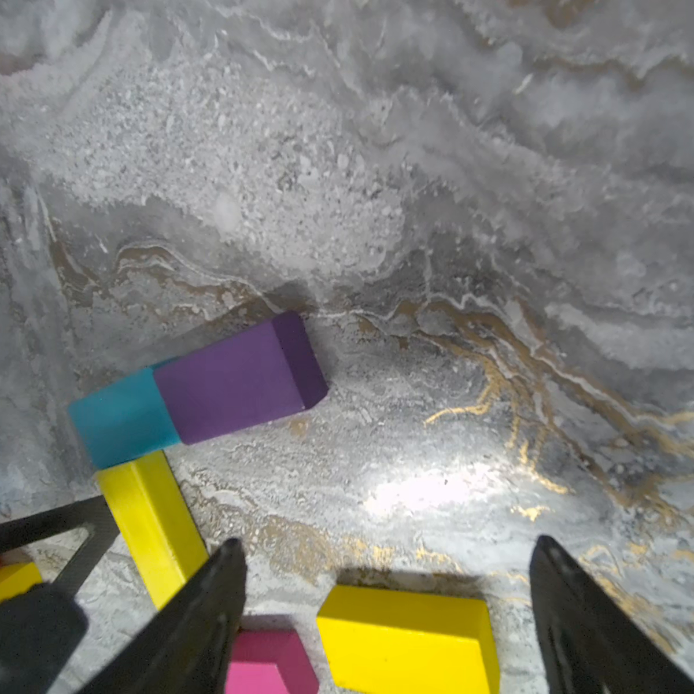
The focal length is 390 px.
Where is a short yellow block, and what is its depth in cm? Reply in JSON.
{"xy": [406, 637], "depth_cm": 13.1}
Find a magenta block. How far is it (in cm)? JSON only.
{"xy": [269, 661], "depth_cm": 16.3}
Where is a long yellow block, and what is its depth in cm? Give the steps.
Pixel: (151, 529)
Edges: (125, 541), (189, 512)
Size in the image = √((189 − 125)² + (541 − 512)²) = 70 px
Real size ≈ 3.2 cm
Depth = focal length × real size / size in the image = 390 × 3.2 / 70 = 17.8 cm
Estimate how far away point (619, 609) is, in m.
0.070
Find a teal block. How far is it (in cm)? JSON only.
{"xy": [123, 420], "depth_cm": 15.7}
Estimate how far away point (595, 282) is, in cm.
10.1
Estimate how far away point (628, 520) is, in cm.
11.1
